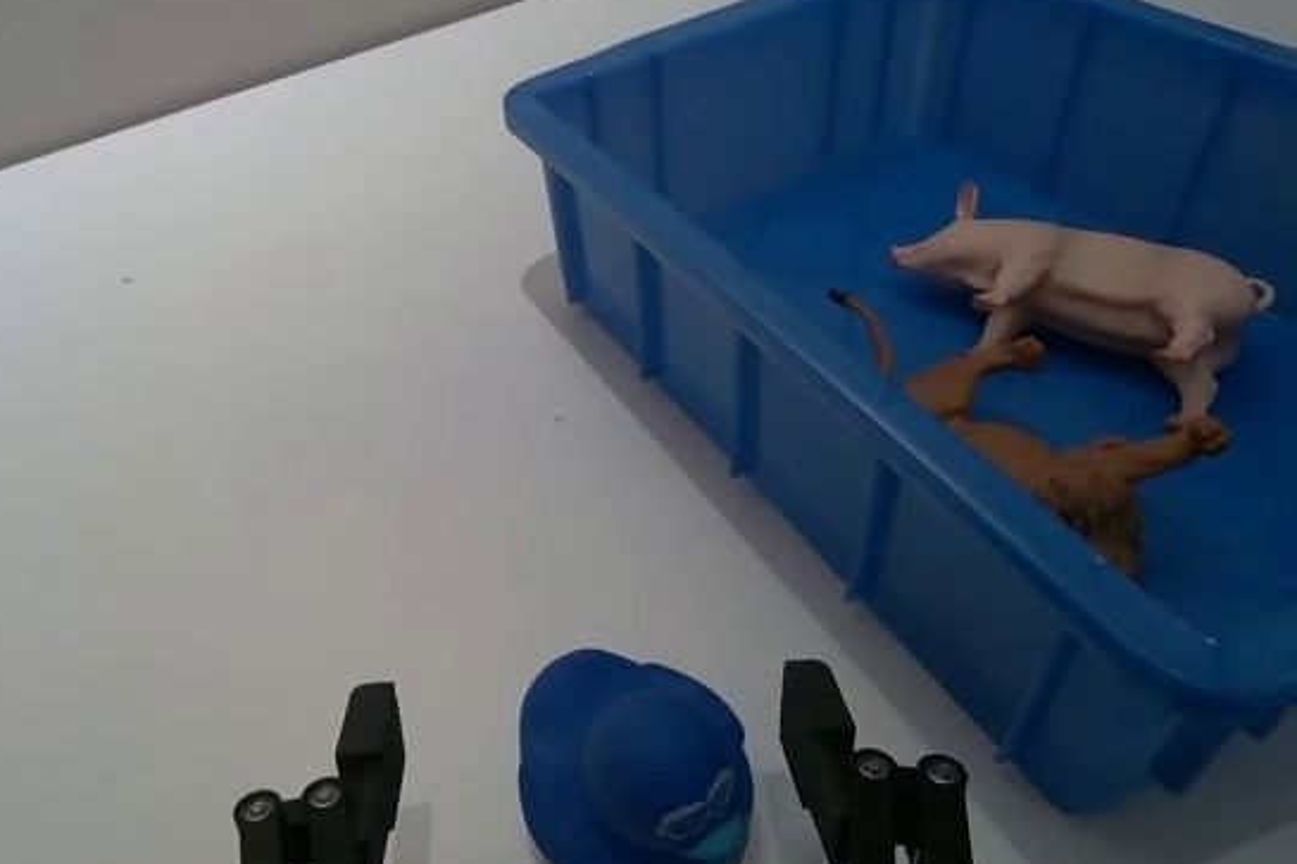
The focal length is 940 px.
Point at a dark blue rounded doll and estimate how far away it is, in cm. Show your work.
Location: (636, 765)
Edges: (519, 772), (750, 772)
Span in pixels = 750 - 519 = 231 px
Real span: about 4.3 cm
Depth = focal length * real span / span in pixels = 940 * 4.3 / 231 = 17.5 cm
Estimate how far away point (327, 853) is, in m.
0.15
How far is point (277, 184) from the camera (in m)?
0.39
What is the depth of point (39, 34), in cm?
42.7
